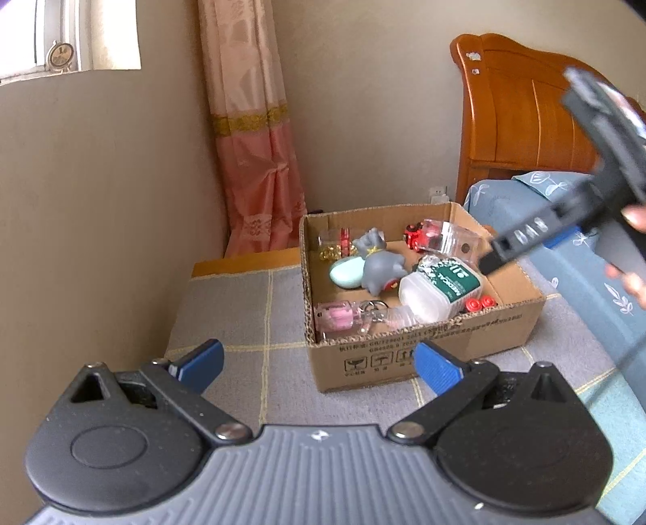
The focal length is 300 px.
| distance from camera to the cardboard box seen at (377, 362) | 261 millimeters |
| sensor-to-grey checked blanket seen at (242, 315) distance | 378 millimeters |
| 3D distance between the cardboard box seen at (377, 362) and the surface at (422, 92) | 1153 millimeters |
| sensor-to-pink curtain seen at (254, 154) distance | 795 millimeters |
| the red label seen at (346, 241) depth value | 407 millimeters |
